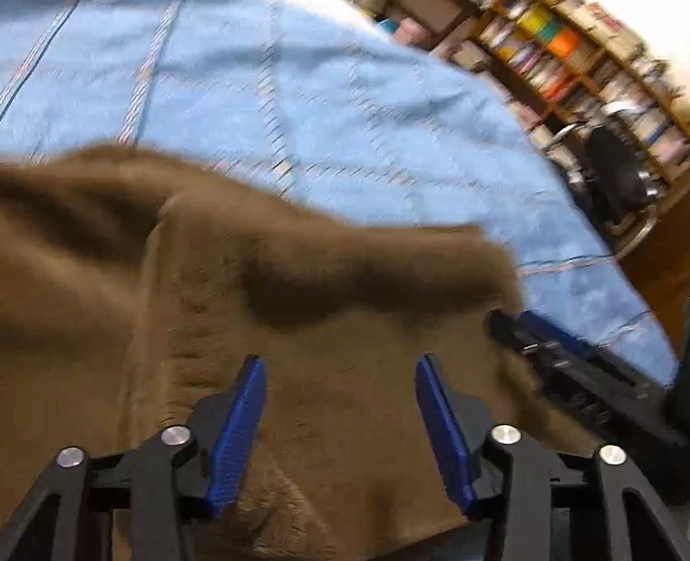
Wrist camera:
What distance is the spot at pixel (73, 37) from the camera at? 24.7 cm
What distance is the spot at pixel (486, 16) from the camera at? 195.2 cm
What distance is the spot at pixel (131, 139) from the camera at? 24.2 cm
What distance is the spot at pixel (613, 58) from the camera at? 138.7 cm
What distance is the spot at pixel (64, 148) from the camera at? 20.4 cm
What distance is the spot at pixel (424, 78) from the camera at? 55.9 cm
